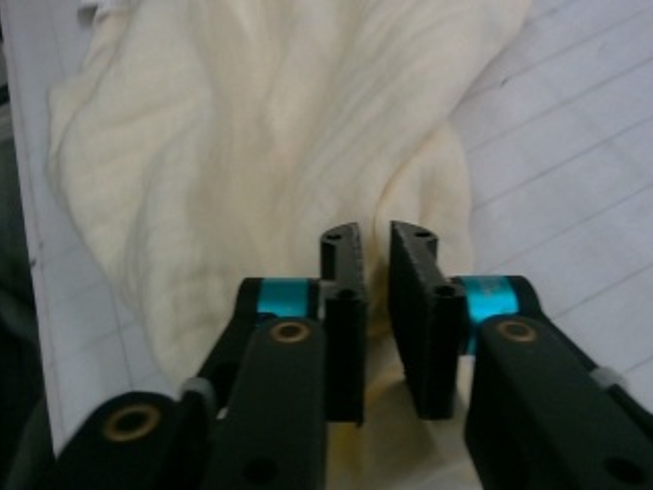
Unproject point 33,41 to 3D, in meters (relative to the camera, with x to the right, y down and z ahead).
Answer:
(-0.150, -0.104, 0.225)

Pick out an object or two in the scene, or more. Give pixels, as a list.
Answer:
- cloth [284, 131]

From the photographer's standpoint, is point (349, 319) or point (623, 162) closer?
point (349, 319)

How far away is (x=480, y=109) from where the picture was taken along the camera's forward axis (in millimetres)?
154

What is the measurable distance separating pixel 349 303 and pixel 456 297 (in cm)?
1.8

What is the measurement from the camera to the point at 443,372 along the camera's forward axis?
76mm

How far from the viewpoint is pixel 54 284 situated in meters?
0.155

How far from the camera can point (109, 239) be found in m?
0.149

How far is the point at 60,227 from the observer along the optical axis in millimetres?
166

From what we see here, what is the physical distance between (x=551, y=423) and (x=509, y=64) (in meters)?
0.147

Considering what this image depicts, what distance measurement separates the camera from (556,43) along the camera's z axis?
0.161 meters

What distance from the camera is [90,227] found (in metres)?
0.153

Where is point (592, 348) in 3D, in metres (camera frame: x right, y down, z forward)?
(0.069, 0.027, 0.114)

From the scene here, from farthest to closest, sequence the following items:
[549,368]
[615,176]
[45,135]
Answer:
[45,135]
[615,176]
[549,368]

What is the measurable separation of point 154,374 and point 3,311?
0.182 m

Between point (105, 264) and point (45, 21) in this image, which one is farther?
point (45, 21)

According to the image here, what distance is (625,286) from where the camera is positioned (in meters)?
0.119

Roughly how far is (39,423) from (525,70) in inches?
10.99
